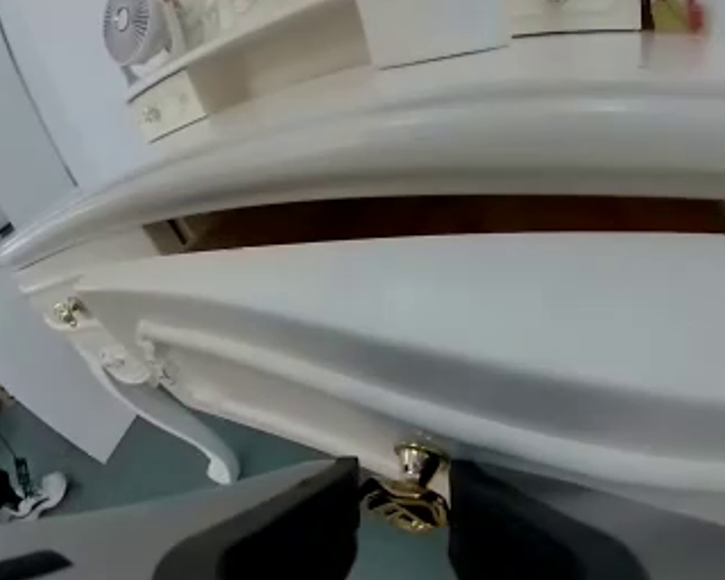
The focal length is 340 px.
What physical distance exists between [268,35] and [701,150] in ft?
1.577

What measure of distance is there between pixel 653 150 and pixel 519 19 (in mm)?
304

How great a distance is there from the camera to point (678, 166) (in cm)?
5.9

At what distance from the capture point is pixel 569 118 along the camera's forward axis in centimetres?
6.6

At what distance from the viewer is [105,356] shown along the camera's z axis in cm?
40.9

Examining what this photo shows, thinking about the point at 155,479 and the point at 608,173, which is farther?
the point at 155,479

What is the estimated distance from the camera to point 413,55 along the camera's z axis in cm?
17.1

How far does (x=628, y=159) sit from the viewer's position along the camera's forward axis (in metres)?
0.064

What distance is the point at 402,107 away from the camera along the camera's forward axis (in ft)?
0.292

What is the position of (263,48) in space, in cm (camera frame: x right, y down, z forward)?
(-14.4, -33.6, 42.0)

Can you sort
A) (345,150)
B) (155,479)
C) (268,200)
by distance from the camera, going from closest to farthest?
(345,150) < (268,200) < (155,479)

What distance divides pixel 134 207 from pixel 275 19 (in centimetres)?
31.6

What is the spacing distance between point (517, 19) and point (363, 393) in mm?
354

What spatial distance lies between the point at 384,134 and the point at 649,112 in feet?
0.223

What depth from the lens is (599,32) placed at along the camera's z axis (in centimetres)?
22.5

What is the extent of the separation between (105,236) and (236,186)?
6.89 inches

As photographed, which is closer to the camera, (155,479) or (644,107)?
(644,107)

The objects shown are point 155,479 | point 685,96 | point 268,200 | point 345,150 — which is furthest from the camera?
point 155,479

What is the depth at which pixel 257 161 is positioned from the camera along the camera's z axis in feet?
0.393

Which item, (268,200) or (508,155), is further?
(268,200)

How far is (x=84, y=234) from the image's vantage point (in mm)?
232

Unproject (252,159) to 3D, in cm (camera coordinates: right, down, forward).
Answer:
(-4.1, -4.8, 12.1)

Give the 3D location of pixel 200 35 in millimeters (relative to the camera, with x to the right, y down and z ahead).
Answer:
(-274, -415, 468)
